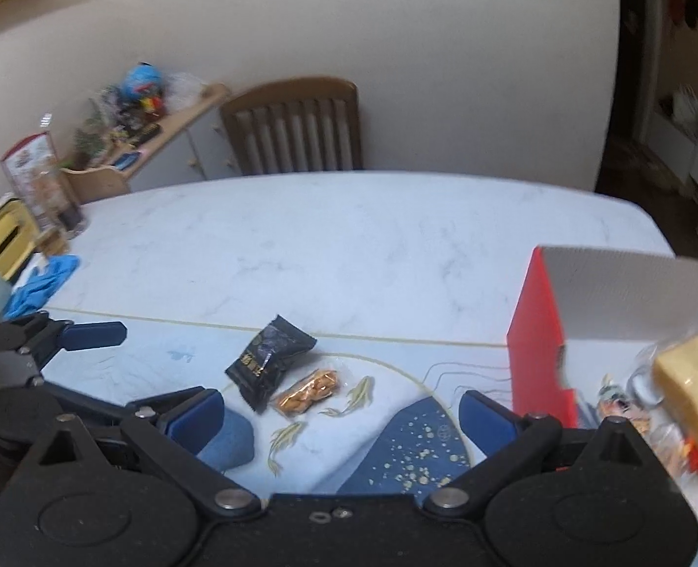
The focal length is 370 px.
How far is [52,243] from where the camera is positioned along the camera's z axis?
51.7 cm

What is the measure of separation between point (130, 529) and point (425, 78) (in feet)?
3.80

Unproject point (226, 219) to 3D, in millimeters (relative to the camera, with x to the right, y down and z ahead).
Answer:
(-176, -95, 502)

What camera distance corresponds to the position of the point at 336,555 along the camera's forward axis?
0.04m

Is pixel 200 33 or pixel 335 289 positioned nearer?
pixel 335 289

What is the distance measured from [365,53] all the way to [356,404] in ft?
3.33

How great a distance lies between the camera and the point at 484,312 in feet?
1.07

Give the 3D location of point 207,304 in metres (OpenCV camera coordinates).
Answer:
(-0.158, 0.022, 0.385)

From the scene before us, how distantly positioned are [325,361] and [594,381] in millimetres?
239

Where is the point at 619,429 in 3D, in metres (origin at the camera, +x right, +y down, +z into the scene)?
(0.070, 0.036, 0.069)

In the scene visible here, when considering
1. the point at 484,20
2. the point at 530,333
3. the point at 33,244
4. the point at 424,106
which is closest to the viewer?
the point at 530,333

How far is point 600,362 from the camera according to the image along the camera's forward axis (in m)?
0.26

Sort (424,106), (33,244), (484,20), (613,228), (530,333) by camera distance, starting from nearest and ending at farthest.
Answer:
(530,333)
(613,228)
(33,244)
(484,20)
(424,106)

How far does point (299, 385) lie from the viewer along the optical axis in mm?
282

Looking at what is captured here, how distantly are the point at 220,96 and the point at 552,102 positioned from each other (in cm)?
104.6

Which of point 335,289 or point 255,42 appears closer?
point 335,289

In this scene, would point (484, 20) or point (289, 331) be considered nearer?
point (289, 331)

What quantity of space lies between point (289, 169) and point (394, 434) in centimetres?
107.8

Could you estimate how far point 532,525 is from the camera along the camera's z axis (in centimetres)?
4.3

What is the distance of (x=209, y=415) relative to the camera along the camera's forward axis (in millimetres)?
106

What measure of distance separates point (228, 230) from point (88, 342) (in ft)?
1.00

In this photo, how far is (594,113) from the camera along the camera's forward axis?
0.89 metres

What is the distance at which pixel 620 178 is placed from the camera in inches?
70.86
